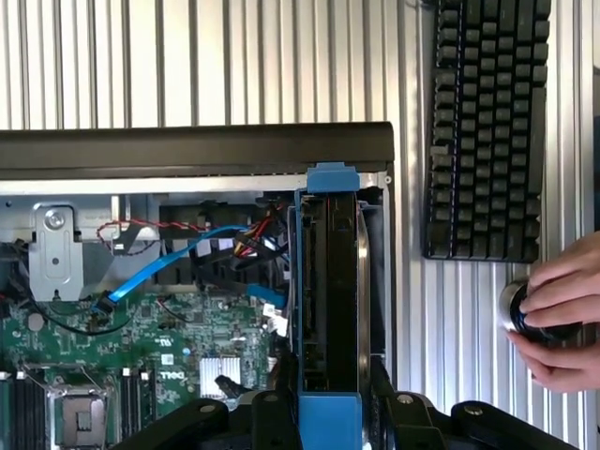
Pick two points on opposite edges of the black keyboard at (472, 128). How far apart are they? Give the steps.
True size ~ 12.1 cm
Opposite edges: (432, 126), (545, 132)
Size in pixels = sqrt((545 - 432)**2 + (132 - 126)**2) = 113 px
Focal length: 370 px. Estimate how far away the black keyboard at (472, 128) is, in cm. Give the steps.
Depth = focal length * true size / size in pixels = 370 * 12.1 / 113 = 39.6 cm
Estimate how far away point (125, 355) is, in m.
0.414
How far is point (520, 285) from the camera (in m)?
0.418
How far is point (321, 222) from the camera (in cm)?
13.5
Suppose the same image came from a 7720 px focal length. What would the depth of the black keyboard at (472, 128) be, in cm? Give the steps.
Depth = focal length * true size / size in pixels = 7720 * 12.1 / 113 = 826.7 cm
